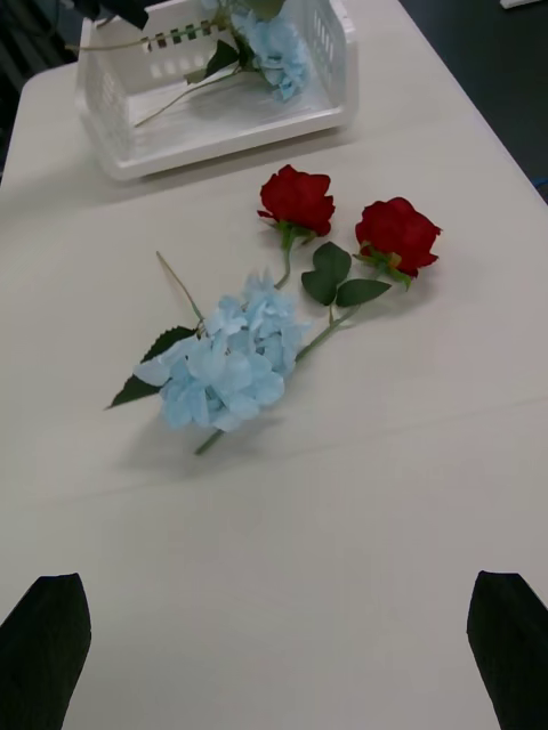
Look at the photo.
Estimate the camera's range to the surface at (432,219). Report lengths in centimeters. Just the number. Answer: 53.1
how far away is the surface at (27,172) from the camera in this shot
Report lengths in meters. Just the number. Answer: 0.728
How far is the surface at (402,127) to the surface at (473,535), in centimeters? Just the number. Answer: 54.4
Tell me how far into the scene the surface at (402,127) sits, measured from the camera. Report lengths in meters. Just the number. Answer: 0.626
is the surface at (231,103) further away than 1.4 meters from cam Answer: no
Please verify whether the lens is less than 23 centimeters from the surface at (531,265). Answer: no
